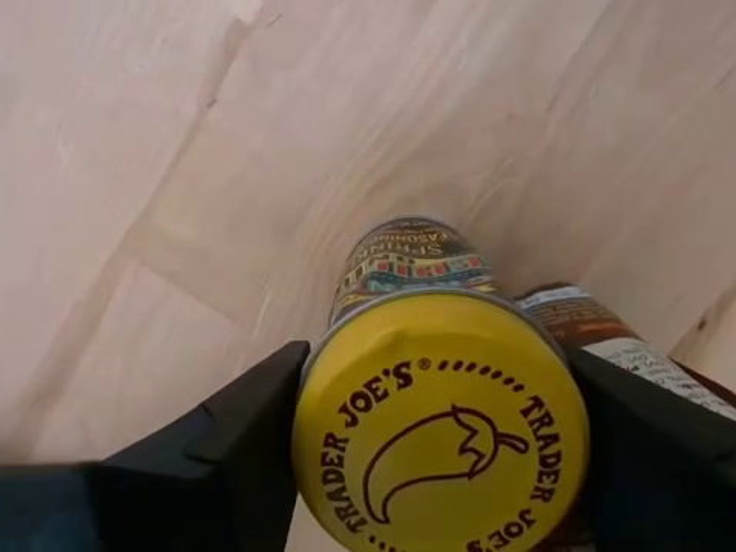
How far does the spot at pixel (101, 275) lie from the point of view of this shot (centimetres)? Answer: 18.0 cm
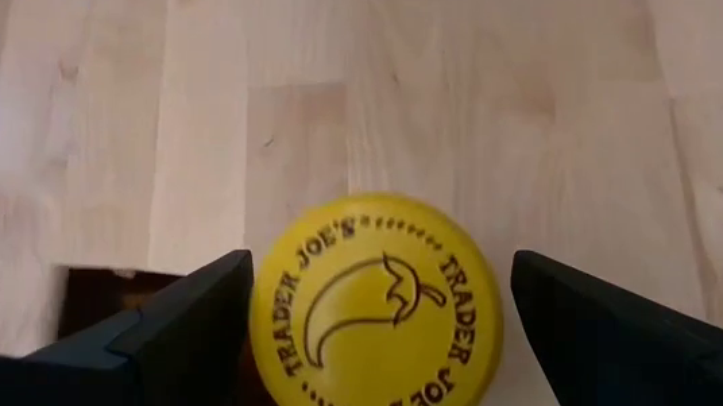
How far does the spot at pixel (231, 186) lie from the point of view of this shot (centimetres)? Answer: 20.0 cm
